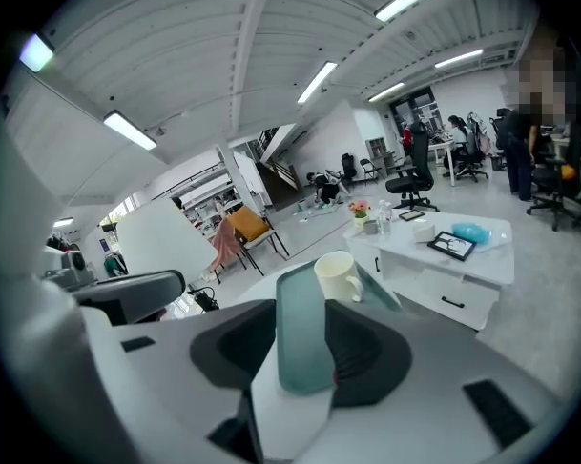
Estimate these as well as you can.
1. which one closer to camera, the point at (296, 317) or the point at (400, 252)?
The point at (296, 317).
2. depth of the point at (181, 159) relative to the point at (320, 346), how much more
271.4 cm.
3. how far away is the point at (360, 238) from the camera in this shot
89.5 cm.
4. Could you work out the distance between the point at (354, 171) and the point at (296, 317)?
512.1 cm.
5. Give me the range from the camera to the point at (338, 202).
347.1 cm.
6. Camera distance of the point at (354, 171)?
438.4 cm.
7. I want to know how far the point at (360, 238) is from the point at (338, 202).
279.5 cm.
